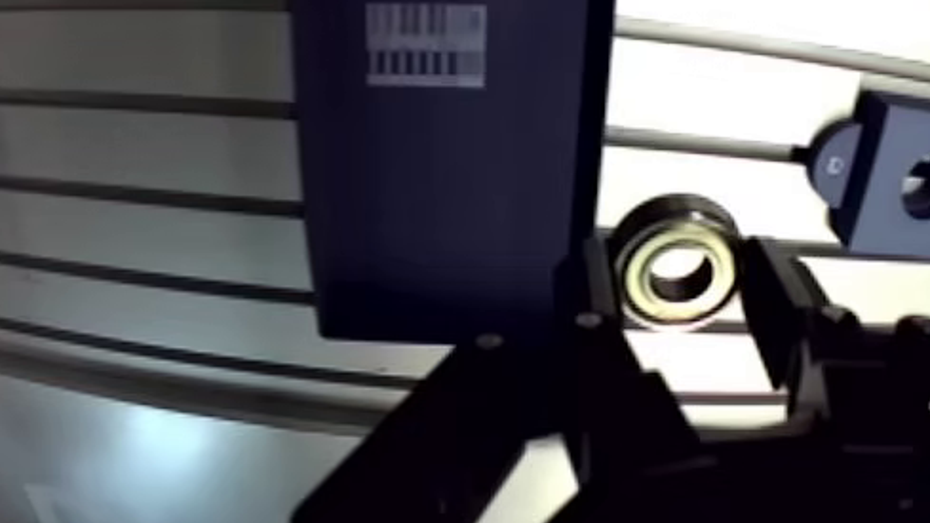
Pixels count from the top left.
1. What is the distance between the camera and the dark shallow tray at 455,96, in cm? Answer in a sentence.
The depth of the dark shallow tray at 455,96 is 30.9 cm.
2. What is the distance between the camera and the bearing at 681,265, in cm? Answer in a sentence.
The depth of the bearing at 681,265 is 17.8 cm.
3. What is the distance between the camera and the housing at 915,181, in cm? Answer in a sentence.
The depth of the housing at 915,181 is 34.3 cm.
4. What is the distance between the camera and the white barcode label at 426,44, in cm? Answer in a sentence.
The depth of the white barcode label at 426,44 is 29.8 cm.
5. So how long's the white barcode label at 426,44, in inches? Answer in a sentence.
In the real world, the longest dimension of the white barcode label at 426,44 is about 2.0 in.
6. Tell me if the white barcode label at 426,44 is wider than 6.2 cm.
No
